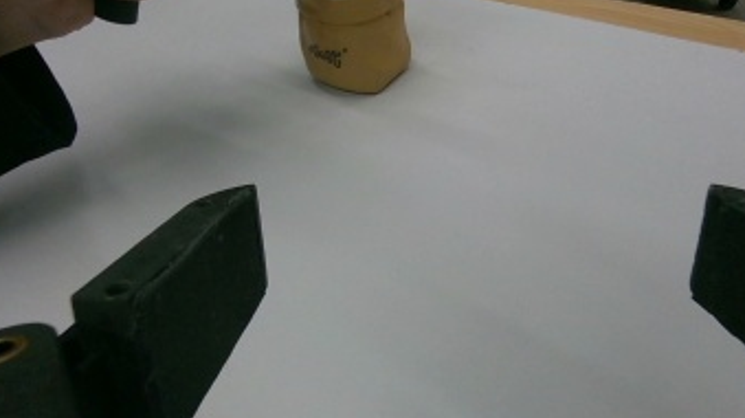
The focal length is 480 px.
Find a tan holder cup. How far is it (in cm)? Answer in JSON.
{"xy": [352, 25], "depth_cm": 32.5}
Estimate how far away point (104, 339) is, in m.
0.056
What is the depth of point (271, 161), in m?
0.314
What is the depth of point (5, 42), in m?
0.263
